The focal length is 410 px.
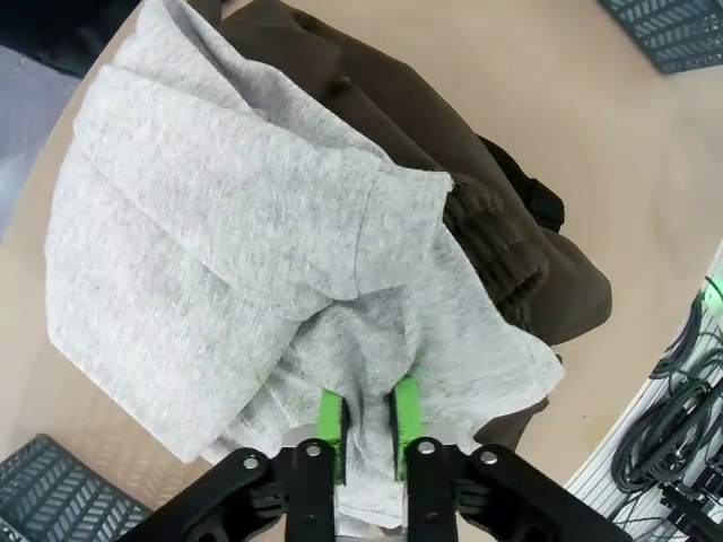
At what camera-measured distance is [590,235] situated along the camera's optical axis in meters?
0.311

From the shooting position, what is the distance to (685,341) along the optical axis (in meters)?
0.497

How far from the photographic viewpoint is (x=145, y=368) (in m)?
0.149

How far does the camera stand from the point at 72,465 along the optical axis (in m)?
0.291

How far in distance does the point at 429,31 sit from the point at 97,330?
0.294m

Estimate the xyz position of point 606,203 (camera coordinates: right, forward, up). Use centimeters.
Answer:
(21.5, 30.8, 5.9)

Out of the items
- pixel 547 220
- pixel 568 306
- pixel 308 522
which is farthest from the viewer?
pixel 547 220

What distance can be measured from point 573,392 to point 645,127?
10.29 inches

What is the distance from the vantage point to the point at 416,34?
27.2 centimetres

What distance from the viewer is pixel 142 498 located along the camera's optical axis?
0.314 metres

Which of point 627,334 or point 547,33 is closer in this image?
point 547,33

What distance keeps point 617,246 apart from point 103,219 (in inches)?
14.78

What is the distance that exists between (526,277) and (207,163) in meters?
0.113

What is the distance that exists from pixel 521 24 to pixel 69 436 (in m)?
0.551

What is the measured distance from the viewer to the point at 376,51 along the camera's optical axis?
0.664 feet

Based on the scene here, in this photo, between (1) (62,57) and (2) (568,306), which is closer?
(2) (568,306)

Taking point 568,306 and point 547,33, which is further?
point 547,33

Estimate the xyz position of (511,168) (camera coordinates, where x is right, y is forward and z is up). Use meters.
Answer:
(0.089, 0.223, 0.060)

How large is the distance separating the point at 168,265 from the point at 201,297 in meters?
0.016

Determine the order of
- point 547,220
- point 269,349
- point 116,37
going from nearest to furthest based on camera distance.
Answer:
point 269,349
point 547,220
point 116,37

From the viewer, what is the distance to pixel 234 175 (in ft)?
0.368

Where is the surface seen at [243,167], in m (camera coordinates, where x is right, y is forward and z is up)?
(-0.033, 0.111, 0.030)

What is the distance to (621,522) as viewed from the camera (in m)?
0.557
